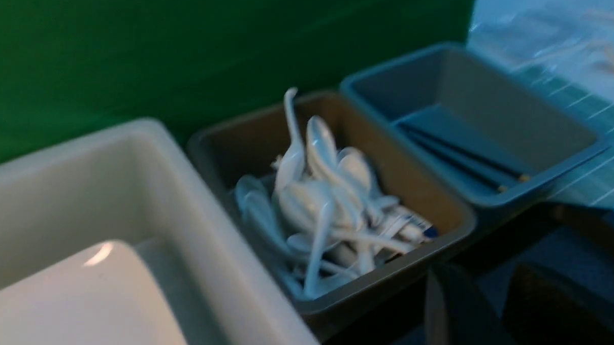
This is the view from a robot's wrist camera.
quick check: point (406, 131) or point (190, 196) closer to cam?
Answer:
point (190, 196)
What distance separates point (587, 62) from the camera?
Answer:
91.5 centimetres
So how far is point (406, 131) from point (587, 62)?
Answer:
45.7 centimetres
